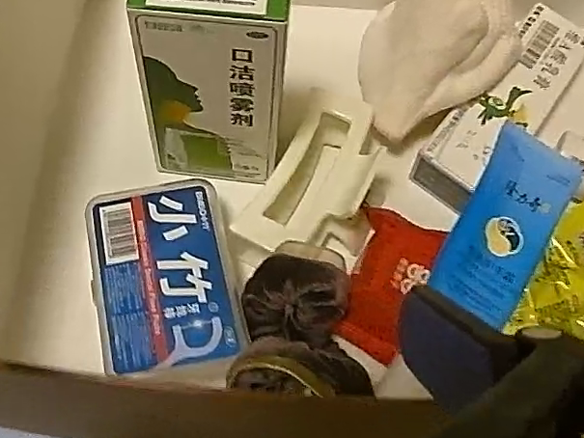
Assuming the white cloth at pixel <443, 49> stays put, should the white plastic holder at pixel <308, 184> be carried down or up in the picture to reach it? Up
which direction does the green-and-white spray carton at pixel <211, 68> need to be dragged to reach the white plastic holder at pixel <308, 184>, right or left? Right
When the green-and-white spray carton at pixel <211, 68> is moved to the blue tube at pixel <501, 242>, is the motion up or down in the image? Down
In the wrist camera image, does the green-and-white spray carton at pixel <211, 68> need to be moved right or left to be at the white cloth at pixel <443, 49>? Right
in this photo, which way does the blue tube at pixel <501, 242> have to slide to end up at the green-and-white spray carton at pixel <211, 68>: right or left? Left
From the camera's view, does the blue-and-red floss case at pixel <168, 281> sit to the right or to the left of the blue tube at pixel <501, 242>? Left
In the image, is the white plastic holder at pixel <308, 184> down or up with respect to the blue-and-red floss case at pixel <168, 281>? Up
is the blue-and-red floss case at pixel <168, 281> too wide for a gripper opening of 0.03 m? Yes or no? Yes
